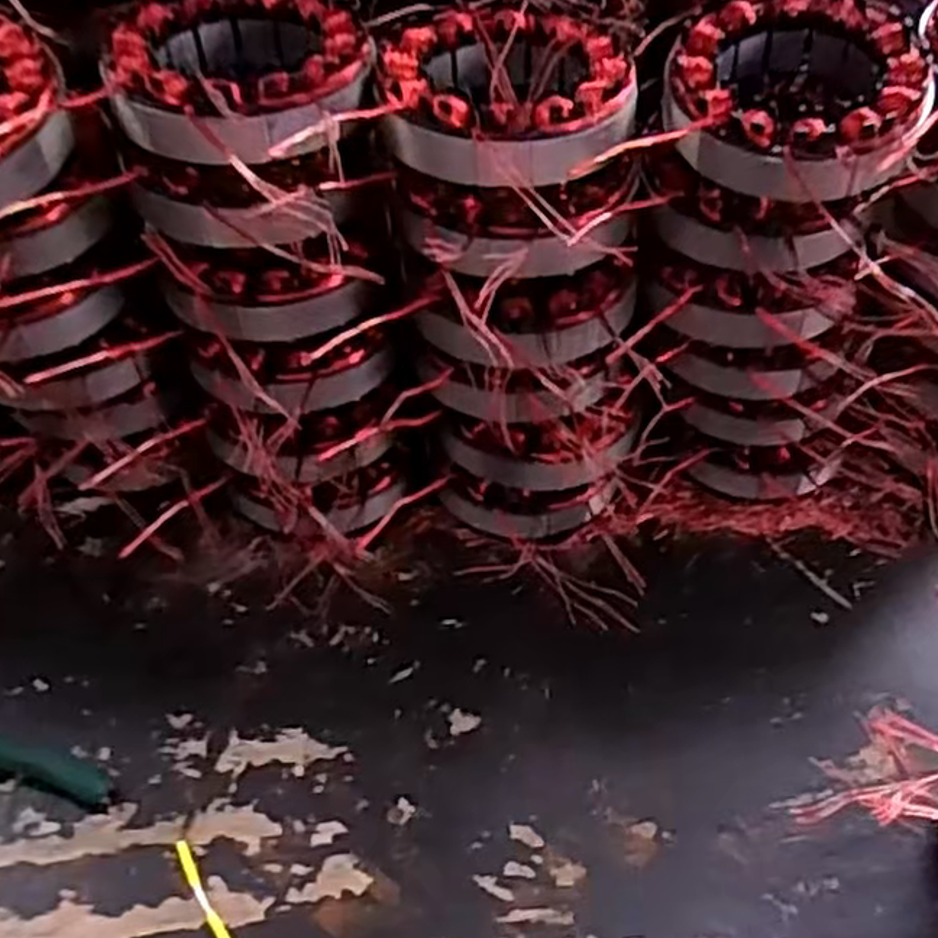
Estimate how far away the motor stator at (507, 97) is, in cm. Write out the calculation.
Endpoints: (379, 97), (637, 97)
Actual size ≈ 8.7 cm
Size in pixels = 637 − 379 = 258 px
Focal length ≈ 990 px
Depth = focal length × actual size / size in pixels = 990 × 8.7 / 258 = 33.4 cm
